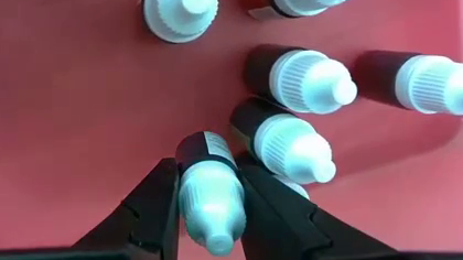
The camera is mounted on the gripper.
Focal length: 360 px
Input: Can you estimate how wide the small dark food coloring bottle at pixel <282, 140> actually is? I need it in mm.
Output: It's about 17 mm across.
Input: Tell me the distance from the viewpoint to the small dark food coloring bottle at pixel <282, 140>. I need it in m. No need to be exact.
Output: Its depth is about 0.10 m.
